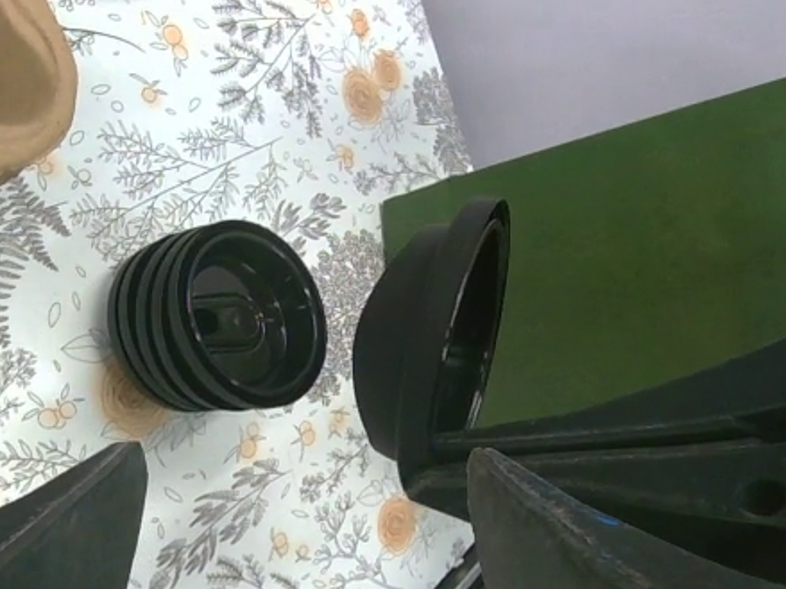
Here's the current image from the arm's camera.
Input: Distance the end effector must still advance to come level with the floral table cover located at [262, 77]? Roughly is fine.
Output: 0.34 m
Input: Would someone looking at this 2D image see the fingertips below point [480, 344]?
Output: Yes
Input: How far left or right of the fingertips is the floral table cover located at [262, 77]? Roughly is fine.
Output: Left 0.03 m
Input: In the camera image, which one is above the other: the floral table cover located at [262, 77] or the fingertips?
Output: The floral table cover located at [262, 77]
